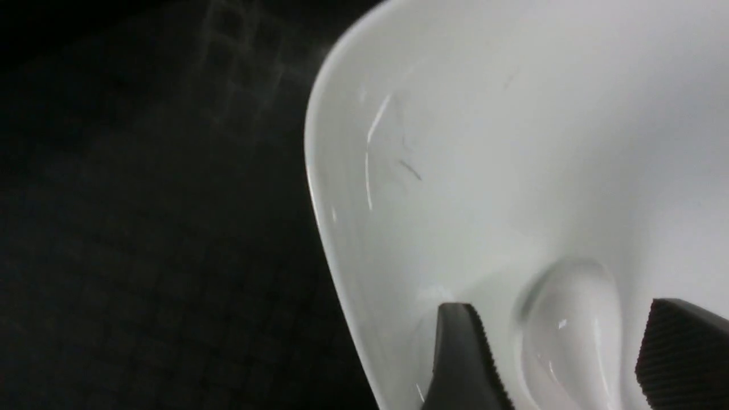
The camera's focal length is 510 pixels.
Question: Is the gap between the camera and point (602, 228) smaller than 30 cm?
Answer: yes

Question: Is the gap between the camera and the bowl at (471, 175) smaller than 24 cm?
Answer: yes

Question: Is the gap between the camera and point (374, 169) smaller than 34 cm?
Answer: yes

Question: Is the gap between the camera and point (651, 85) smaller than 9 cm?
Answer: no

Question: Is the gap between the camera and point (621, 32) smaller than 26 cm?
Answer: yes

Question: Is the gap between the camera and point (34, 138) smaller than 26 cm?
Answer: yes

